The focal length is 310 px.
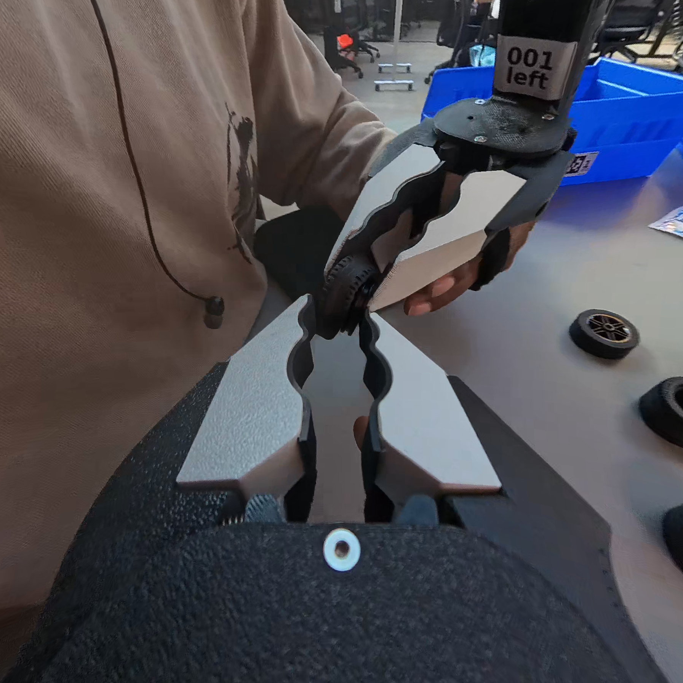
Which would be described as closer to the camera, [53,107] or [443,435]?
[443,435]

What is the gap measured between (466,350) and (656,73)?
1.709 feet

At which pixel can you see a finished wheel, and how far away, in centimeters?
(603, 333), 23.9 centimeters

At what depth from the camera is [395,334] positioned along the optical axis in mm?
111

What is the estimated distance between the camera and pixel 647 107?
34.7 centimetres

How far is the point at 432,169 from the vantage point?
161 mm

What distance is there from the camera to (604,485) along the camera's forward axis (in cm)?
18.2

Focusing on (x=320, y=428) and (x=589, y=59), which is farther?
(x=589, y=59)

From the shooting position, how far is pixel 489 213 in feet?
0.460

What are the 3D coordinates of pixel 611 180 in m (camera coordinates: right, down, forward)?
(0.384, -0.228, 0.426)

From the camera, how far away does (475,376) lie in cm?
23.4

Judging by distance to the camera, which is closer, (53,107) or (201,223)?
(53,107)

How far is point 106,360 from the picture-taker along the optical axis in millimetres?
157

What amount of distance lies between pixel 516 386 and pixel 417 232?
0.441 ft

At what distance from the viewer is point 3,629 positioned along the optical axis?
0.507 feet

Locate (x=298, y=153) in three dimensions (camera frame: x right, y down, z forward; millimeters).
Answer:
(-46, -202, 324)

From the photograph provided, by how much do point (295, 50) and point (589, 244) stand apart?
36.4 cm

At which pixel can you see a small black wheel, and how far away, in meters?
(344, 282), 0.132 meters

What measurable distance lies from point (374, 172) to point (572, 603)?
7.12 inches
